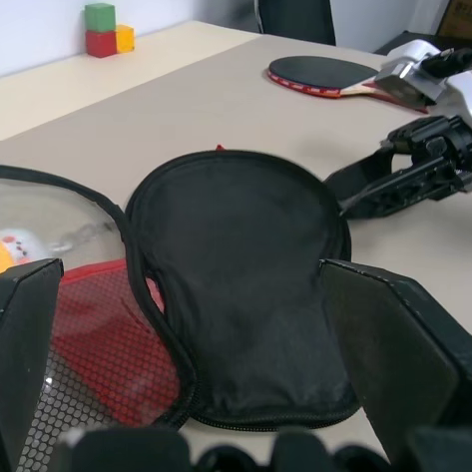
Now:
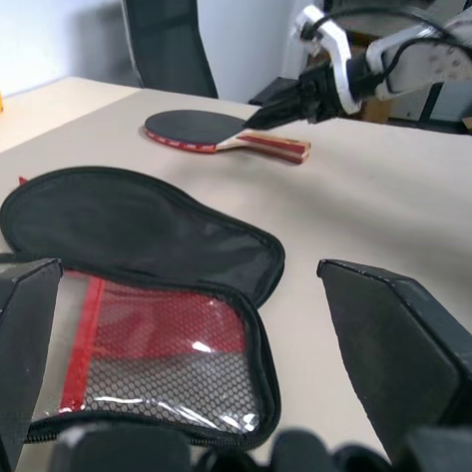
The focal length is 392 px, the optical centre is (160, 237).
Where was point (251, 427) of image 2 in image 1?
hidden
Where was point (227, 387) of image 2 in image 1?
hidden
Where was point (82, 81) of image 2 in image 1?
[203, 25]
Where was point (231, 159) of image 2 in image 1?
[355, 104]
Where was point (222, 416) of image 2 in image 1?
hidden
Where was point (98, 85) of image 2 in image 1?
[220, 29]
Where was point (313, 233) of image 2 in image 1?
hidden
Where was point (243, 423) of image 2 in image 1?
hidden
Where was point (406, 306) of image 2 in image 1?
on the gripper
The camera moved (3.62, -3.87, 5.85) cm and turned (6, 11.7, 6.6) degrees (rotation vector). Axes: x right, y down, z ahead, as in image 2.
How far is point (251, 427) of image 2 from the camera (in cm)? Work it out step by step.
In image 1: hidden, so can't triangulate
Estimated depth ~ 19.9 cm
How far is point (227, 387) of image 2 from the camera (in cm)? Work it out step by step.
In image 1: hidden, so can't triangulate
Estimated depth ~ 21.9 cm
